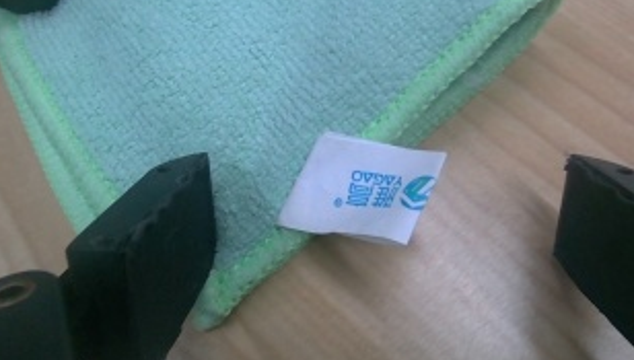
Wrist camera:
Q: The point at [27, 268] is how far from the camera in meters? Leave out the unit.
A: 0.11
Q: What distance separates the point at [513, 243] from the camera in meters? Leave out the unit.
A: 0.10
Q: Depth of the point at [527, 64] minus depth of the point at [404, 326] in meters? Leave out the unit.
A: 0.02
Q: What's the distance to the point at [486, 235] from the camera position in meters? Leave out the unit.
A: 0.10
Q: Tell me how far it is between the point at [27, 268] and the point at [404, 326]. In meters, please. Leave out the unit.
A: 0.09
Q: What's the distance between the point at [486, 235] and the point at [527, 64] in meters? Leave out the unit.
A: 0.05
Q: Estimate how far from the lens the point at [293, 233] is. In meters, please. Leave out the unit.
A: 0.09
